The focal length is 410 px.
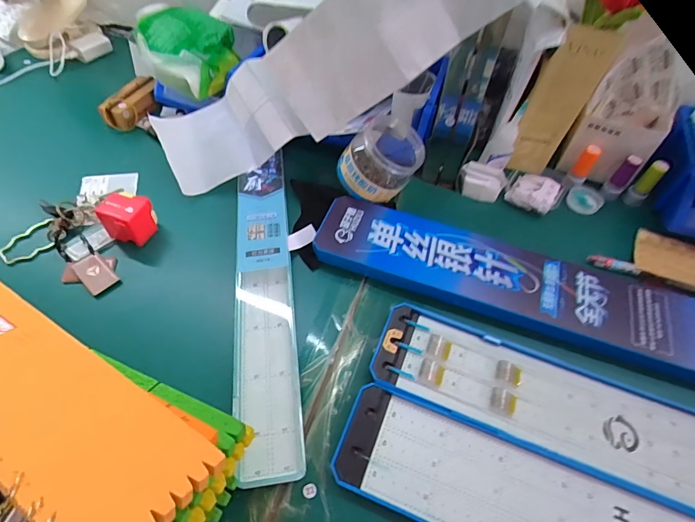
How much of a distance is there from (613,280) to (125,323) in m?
0.509

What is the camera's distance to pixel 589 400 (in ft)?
1.254

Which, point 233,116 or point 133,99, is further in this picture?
point 133,99

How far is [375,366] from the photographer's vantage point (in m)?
0.382

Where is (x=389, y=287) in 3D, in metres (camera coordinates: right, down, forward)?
(0.046, 0.028, 0.441)

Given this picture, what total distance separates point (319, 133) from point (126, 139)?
12.44 inches

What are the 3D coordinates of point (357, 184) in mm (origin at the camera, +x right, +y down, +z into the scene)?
(12, -90, 479)

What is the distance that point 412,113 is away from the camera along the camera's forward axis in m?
0.514

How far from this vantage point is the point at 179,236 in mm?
499

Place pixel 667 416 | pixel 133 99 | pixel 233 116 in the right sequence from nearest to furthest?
pixel 667 416, pixel 233 116, pixel 133 99

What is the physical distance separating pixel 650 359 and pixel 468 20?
36.7 cm

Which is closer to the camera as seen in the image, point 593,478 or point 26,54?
point 593,478

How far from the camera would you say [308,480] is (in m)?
0.332

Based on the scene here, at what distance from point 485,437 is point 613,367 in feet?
0.515

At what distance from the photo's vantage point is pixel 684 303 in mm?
430

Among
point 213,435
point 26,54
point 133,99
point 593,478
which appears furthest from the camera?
point 26,54

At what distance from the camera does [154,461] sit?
23.3 centimetres

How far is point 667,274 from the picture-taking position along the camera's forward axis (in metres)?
0.515

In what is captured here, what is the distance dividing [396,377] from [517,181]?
0.333 meters

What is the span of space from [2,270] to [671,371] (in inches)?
27.19

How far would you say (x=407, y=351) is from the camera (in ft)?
1.293

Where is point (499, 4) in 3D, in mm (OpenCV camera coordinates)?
(133, -225, 359)

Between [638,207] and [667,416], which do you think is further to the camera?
[638,207]
